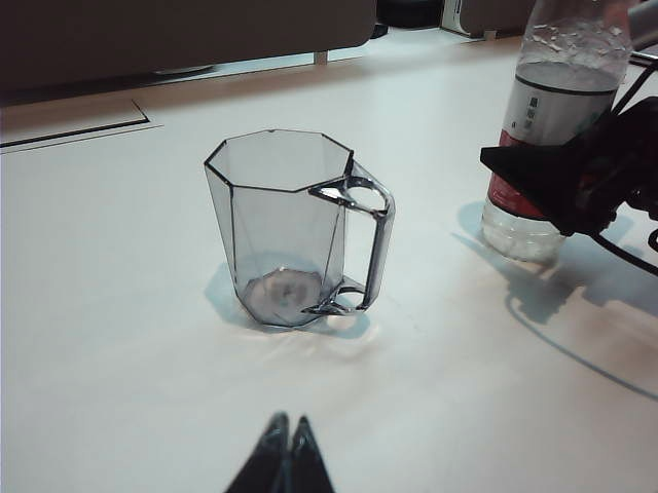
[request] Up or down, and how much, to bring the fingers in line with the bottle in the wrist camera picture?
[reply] Approximately 49 mm up.
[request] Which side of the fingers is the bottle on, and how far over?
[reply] That's 144 mm right.
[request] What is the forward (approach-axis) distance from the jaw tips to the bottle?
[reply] About 228 mm, forward only.
